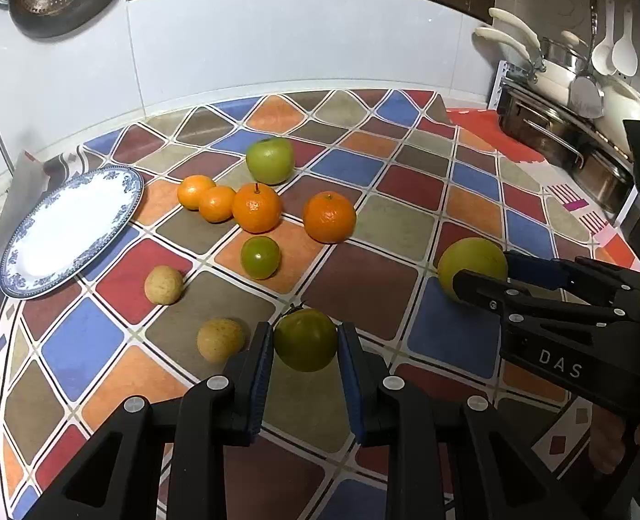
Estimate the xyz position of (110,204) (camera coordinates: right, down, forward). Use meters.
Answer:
(-0.232, -0.062, 0.245)

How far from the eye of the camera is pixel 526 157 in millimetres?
417

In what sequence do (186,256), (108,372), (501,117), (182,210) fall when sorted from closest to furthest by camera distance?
1. (108,372)
2. (186,256)
3. (182,210)
4. (501,117)

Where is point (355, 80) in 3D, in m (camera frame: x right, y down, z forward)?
(0.065, -0.314, 0.418)

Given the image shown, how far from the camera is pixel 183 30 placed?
0.872 feet

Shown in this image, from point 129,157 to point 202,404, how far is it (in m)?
0.409

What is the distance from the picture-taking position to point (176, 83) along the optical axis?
1.055 ft

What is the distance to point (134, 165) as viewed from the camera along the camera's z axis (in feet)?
1.020

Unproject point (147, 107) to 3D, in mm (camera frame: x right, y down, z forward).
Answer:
(-263, -236, 328)

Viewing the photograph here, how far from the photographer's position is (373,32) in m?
0.356

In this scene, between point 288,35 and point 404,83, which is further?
point 404,83

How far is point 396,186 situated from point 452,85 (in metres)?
0.402

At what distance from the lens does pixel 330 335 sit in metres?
0.116

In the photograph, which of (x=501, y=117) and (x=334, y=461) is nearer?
(x=334, y=461)

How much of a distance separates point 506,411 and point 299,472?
132mm

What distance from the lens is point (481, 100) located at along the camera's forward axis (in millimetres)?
515

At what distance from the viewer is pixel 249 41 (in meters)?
0.316

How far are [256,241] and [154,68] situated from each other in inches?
13.77

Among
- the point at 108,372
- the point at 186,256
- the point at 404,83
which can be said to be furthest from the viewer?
the point at 404,83

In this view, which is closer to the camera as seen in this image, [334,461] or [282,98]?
[334,461]

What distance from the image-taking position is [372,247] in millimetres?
223

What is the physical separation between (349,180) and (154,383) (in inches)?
10.06

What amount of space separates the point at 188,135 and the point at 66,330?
31.9 centimetres
